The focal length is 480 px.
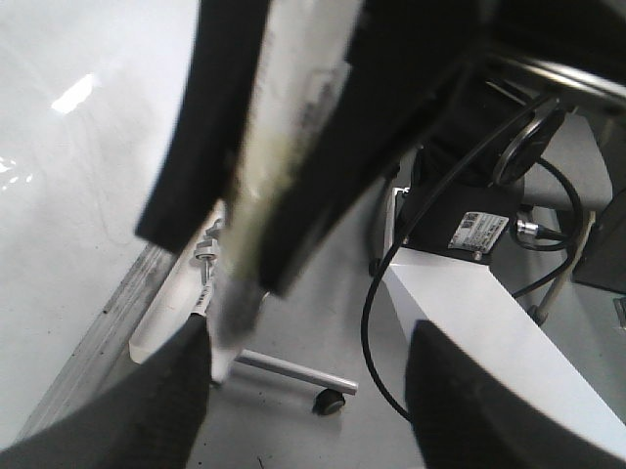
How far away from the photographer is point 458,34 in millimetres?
97

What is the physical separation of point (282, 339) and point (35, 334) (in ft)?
3.437

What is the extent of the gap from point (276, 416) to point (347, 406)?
17.1 cm

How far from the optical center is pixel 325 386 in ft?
3.673

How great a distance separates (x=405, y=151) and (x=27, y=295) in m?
0.187

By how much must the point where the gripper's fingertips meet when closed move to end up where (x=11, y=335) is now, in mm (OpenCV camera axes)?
(-129, 19, 92)

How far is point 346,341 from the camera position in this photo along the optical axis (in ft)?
4.208

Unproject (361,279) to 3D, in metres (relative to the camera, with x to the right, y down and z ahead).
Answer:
(0.143, 0.196, 1.450)

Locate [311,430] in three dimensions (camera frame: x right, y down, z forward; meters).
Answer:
(-0.005, 0.484, 1.088)

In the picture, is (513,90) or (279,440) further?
(279,440)

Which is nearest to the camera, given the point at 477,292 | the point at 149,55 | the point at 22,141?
the point at 22,141

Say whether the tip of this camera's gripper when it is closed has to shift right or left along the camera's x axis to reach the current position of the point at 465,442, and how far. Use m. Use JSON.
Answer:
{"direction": "right", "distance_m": 0.025}

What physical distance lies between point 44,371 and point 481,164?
1.075 ft

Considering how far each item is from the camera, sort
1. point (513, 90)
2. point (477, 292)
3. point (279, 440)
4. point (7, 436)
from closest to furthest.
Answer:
point (7, 436) → point (513, 90) → point (477, 292) → point (279, 440)

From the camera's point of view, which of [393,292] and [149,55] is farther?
[393,292]

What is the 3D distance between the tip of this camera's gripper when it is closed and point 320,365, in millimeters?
1136

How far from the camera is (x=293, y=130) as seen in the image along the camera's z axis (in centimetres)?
9.5

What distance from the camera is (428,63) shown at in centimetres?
9.7

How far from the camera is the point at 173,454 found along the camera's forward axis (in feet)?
0.269

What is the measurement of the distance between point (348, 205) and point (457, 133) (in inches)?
11.94

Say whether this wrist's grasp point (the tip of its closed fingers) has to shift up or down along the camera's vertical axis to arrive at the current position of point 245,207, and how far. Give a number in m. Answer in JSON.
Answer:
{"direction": "up", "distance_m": 0.035}

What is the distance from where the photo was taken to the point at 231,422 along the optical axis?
106.8 cm

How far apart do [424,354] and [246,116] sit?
61 mm

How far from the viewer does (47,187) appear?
0.239 m

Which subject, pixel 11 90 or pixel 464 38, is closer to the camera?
pixel 464 38

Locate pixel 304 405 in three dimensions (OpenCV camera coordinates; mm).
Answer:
(-21, 443, 1122)

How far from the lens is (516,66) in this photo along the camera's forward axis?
117 mm
